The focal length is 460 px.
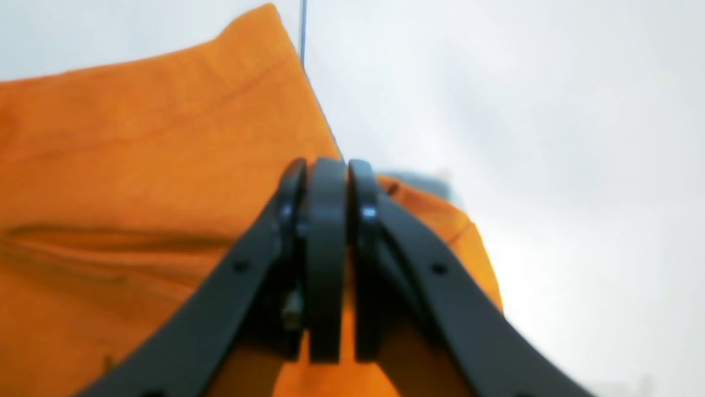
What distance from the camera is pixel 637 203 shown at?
0.14m

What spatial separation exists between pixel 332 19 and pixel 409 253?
81 millimetres

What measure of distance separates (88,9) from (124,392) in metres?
0.12

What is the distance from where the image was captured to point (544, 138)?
0.14m

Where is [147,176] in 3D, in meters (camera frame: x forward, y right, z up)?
(0.142, -0.063, 0.006)

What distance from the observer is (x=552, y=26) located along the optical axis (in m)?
0.13

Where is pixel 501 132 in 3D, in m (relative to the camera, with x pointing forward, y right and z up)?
(0.136, 0.043, 0.019)

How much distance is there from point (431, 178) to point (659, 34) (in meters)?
0.07

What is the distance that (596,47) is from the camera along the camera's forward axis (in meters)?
0.13

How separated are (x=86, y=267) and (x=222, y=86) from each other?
66 millimetres

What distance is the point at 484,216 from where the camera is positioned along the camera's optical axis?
140 millimetres

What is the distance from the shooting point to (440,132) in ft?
0.45

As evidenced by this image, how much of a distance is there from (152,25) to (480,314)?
12.3cm

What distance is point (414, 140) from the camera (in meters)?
0.14

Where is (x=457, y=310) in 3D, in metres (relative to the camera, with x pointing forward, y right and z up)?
(0.071, 0.016, -0.017)

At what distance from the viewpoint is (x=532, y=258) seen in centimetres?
14.0

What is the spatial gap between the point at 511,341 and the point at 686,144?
10.5cm

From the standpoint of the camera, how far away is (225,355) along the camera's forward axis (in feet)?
0.20
